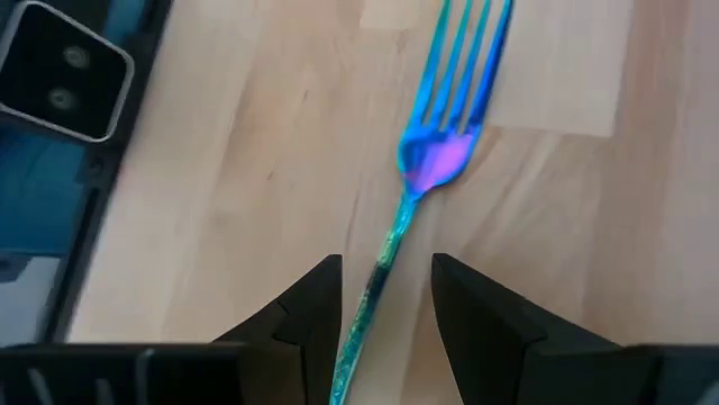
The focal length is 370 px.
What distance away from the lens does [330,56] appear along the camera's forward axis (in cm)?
13.6

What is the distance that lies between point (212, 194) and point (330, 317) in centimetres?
8.4

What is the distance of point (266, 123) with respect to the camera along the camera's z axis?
139mm

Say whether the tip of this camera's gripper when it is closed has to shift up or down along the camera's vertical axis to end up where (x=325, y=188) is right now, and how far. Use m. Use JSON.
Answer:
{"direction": "up", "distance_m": 0.024}

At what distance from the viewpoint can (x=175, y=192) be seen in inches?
5.77

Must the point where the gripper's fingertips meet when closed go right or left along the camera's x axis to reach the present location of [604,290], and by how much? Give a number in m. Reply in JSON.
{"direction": "right", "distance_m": 0.056}

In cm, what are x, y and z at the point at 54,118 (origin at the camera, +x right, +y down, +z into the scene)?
(-11.8, -3.3, 14.0)

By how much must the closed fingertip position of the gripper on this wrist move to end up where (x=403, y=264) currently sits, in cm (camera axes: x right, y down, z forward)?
(0.4, 0.0, 0.5)

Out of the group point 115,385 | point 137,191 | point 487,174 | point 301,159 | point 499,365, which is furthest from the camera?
point 137,191

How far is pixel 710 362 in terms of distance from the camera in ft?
0.115

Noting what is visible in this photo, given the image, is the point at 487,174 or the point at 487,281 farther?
the point at 487,174

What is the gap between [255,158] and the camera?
0.138m

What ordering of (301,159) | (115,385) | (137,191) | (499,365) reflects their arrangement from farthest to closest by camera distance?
(137,191), (301,159), (499,365), (115,385)

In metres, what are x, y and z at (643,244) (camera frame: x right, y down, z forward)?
(0.076, 0.011, 0.096)

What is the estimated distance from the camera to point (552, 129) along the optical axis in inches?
4.25

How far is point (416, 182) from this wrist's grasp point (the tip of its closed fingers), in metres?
0.027

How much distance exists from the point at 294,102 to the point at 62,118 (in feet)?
0.304

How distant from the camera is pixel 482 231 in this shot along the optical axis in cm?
10.9

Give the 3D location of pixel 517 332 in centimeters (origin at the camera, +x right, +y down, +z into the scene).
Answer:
(2.7, 2.2, 6.2)

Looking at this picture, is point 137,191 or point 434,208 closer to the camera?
point 434,208

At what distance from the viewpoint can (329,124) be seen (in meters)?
0.131

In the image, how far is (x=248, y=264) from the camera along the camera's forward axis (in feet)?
0.428

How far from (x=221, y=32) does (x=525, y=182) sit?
13.6 cm

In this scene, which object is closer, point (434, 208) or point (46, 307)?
point (434, 208)

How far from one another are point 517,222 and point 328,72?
8.4 cm

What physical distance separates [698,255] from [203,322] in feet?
0.496

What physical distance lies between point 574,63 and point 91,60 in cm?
17.9
